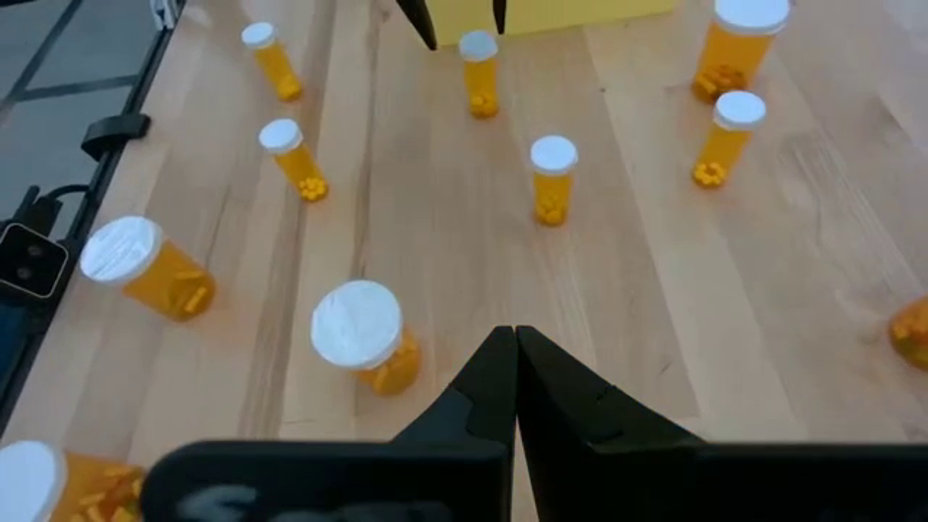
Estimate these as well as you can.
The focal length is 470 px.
Question: If the picture were rotated 90 degrees clockwise, would the white cap at <123, 245> appear below or above the small amber medicine bottle at <363, 338>?
[A] above [B] below
Answer: [A] above

Question: If the small amber medicine bottle at <363, 338> is dragged toward the white cap at <123, 245>, which side of the small amber medicine bottle at <363, 338> leads, left or right?
[A] right [B] left
Answer: [B] left

